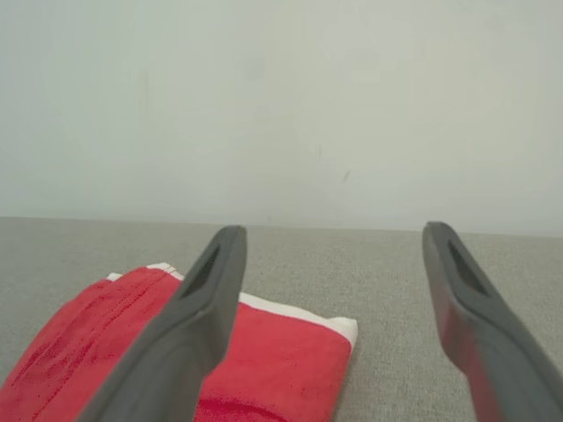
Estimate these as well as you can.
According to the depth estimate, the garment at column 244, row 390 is 223 mm from the camera.
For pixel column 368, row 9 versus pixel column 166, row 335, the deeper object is pixel column 368, row 9.
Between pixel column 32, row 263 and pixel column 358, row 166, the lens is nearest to pixel column 32, row 263.
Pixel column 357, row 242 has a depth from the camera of 429 mm.
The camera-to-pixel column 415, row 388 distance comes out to 252 mm.
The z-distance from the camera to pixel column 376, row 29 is 523 mm.
